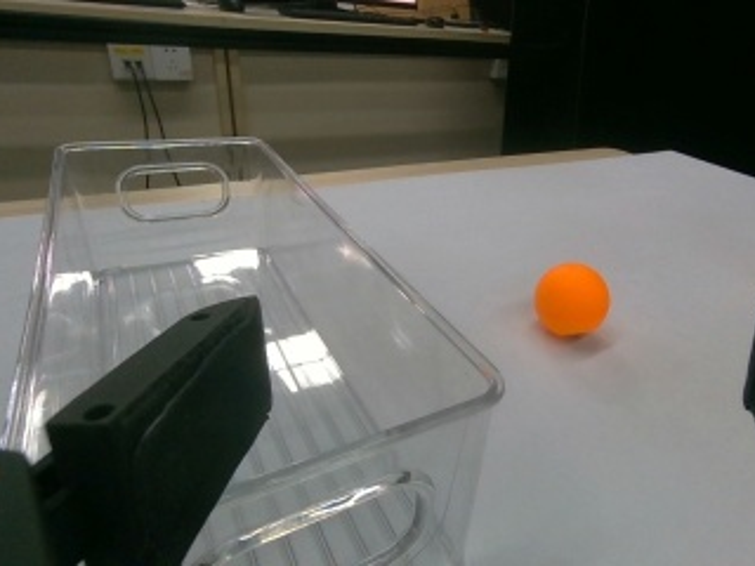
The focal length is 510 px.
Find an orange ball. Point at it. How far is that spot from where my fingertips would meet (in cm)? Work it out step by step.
Where the fingertips would meet: pixel (499, 317), depth ≈ 11.4 cm
Orange ball: pixel (572, 288), depth ≈ 26.3 cm
Forward = object depth - fingertip depth = 26.3 - 11.4 = 14.9 cm
Right of the fingertips ≈ 5.0 cm
Down from the fingertips ≈ -0.5 cm
Distance = √(forward² + right² + down²) = √(14.9² + 5.0² + (-0.5)²) = 15.7 cm
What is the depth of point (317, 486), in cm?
10.6
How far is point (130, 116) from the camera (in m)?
1.265
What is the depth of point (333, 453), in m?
0.106
